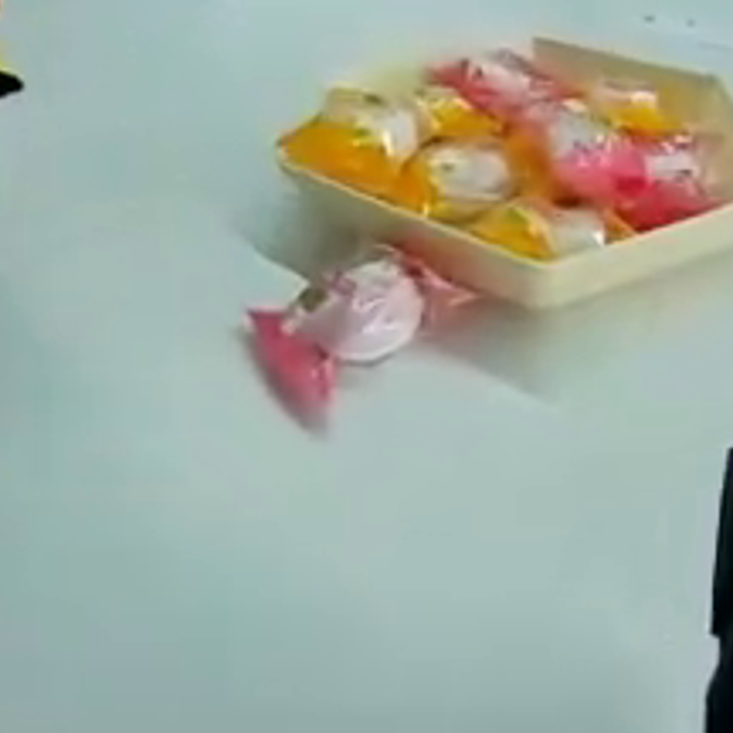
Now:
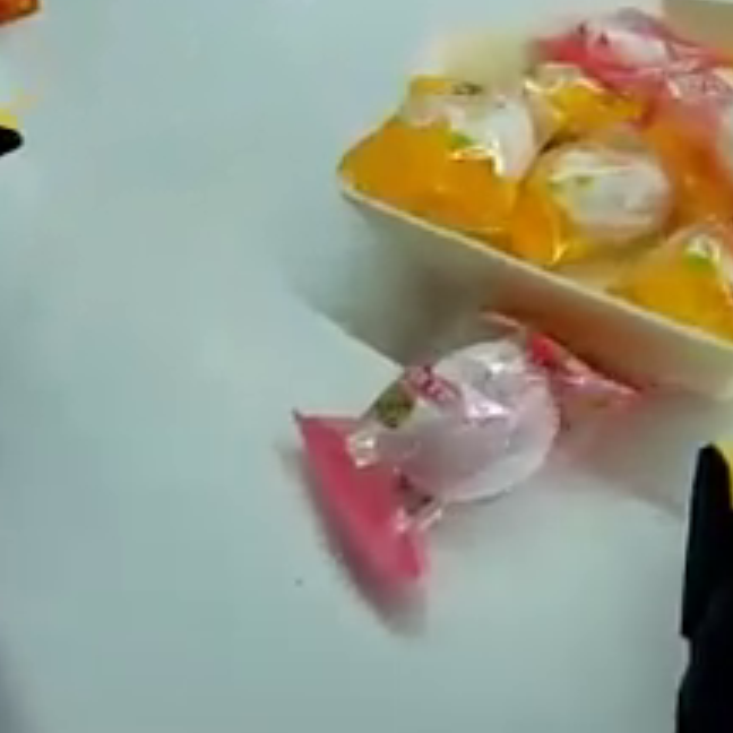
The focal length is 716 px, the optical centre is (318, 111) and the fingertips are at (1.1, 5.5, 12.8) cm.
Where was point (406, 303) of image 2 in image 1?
[320, 244]
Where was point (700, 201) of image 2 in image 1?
[531, 186]
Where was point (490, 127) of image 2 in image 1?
[384, 126]
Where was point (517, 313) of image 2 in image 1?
[395, 244]
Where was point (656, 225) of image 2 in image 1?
[500, 199]
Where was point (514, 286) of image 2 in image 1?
[395, 226]
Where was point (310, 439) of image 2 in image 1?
[258, 324]
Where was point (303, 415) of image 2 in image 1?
[253, 310]
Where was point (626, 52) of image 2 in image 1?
[496, 82]
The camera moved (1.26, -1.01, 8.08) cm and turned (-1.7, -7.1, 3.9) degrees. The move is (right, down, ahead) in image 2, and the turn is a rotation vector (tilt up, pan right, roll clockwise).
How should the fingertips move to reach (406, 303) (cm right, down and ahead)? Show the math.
Match in image 1: (320, 244)
Lens distortion: small
Corrected for the turn = (320, 244) rotated by (1.7, 7.1, -3.9) degrees = (417, 220)
Shift in y = 220 − 303 = -83 px
Pixels from centre = 220 − 111 = 109 px
Depth = (focal length × move down − pixels from centre × move ahead) / shift = (716 × (-1.01) − 109 × 8.08) / (-83) = (-723.16 − 880.72) / (-83) = -1603.88 / (-83) = 19.3 cm
Right of the camera = (x − centre x) × depth / focal length = (406 − 318) × 19.3 / 716 = 2.4 cm
Down from the camera = (y − centre y) × depth / focal length = (303 − 111) × 19.3 / 716 = 5.2 cm
From the fingertips = (right, down, depth) − fingertips = (2.4, 5.2, 19.3) − (1.1, 5.5, 12.8) = (1.3, -0.3, 6.5) cm
Between the fingers? no
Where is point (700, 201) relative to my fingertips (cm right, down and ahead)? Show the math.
Match in image 1: (531, 186)
Lens distortion: too large to triangulate
Depth by eye ≈ 16.7 cm
Right of the camera ≈ 10.0 cm
Down from the camera ≈ 2.4 cm
From the fingertips = (right, down, depth) − fingertips = (10.0, 2.4, 16.7) − (1.1, 5.5, 12.8) = (8.9, -3.1, 3.9) cm
Between the fingers? no
